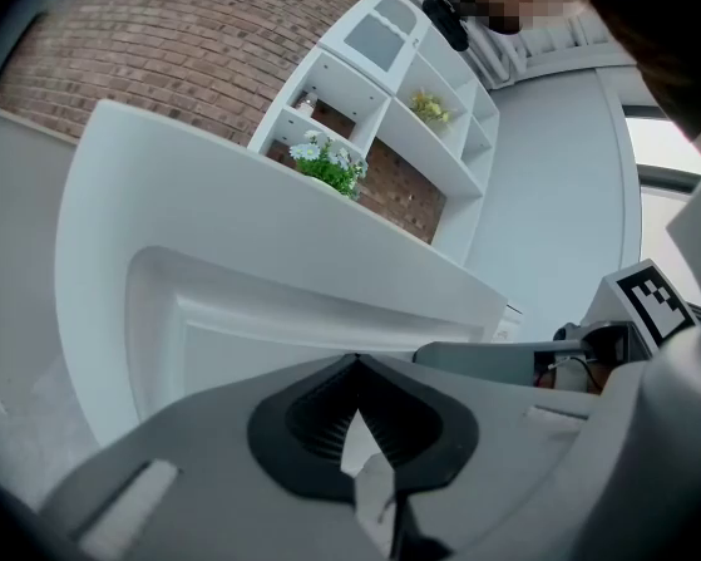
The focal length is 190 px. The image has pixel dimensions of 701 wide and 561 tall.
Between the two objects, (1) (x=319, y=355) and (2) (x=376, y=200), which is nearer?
(1) (x=319, y=355)

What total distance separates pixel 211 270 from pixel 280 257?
0.038 m

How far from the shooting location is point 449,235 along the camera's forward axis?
0.966 meters

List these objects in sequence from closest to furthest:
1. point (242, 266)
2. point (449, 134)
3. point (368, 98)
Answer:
1. point (242, 266)
2. point (368, 98)
3. point (449, 134)

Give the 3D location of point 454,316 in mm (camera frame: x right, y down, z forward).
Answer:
(89, 32, 150)

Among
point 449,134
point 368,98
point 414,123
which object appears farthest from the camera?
point 449,134

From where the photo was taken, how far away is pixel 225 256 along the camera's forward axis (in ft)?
0.268

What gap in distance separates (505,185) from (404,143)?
891 mm

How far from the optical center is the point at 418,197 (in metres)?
1.019

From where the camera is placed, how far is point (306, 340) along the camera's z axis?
0.112 metres

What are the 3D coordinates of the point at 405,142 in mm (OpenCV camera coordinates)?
(240, -601, 687)

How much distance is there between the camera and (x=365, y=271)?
10.9cm

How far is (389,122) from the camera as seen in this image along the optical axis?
1.962ft

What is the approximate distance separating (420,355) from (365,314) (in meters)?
0.054

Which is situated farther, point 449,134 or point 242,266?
point 449,134

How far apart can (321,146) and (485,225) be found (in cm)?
125.1

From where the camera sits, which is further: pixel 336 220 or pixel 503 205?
pixel 503 205

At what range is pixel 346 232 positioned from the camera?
9.9 cm

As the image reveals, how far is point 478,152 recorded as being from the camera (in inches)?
33.14

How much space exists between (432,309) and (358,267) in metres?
0.072

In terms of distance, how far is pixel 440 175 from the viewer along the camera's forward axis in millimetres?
825

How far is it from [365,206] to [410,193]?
12.47 inches

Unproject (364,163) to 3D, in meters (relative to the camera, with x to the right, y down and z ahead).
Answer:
(0.030, -0.261, 0.379)
